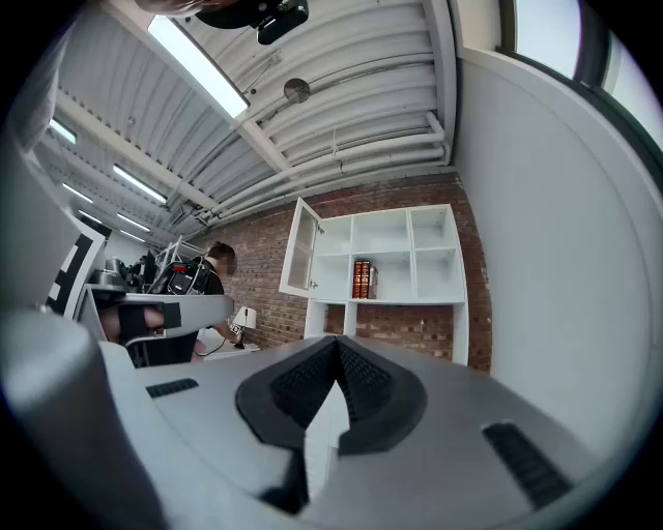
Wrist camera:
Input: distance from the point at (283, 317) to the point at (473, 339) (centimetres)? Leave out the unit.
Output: 163.2
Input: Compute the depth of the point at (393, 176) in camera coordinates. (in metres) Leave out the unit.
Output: 1.503
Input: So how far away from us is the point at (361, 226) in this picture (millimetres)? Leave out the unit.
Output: 1279
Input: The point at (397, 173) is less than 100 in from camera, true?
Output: Yes.
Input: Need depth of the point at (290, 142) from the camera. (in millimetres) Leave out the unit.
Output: 1539
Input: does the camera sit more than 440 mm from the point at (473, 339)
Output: Yes.
